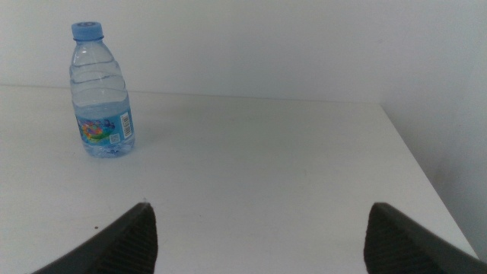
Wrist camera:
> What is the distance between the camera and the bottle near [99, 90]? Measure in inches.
About 15.9 in.
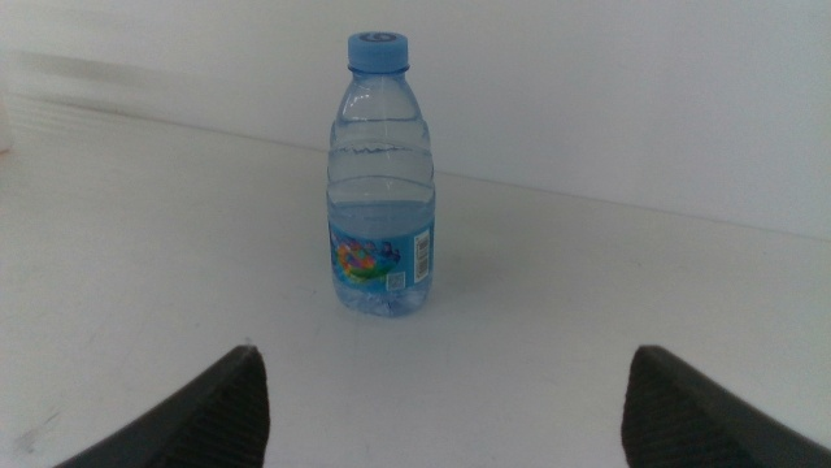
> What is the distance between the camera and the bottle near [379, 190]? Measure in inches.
About 12.7 in.
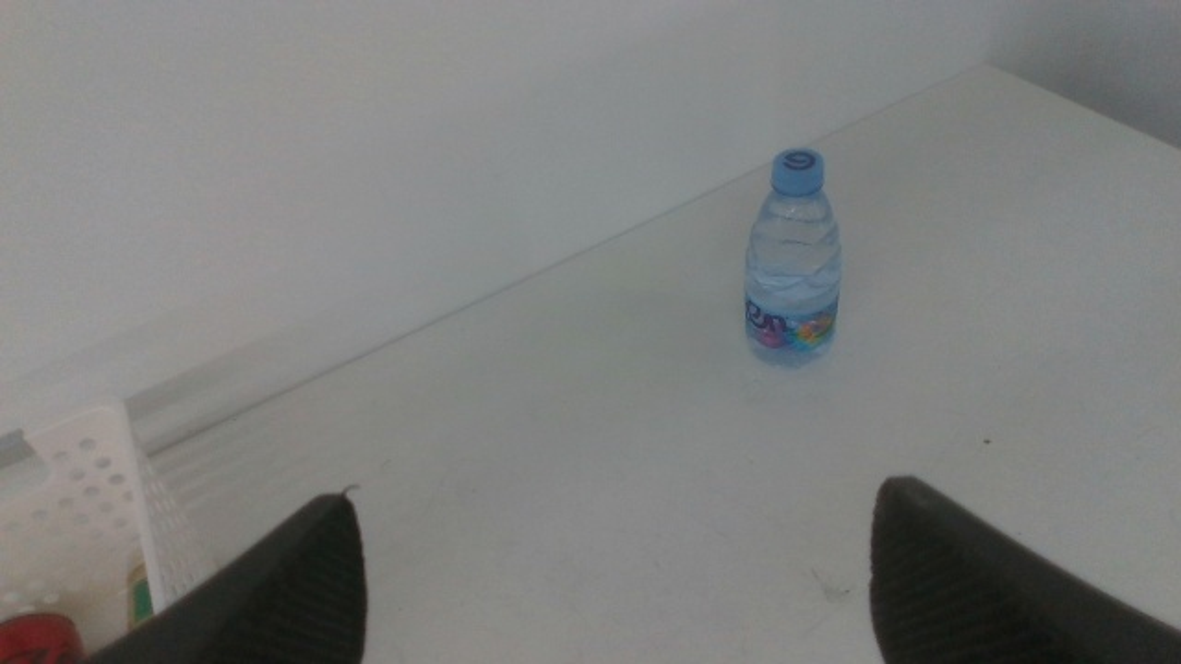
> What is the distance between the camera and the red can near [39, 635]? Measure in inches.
About 19.1 in.
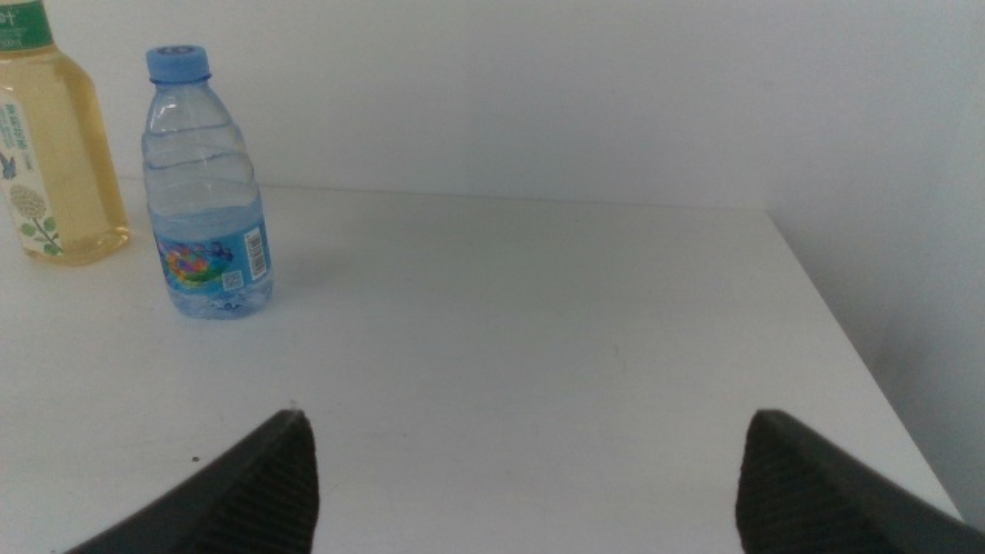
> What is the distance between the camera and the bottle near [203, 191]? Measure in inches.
About 15.9 in.
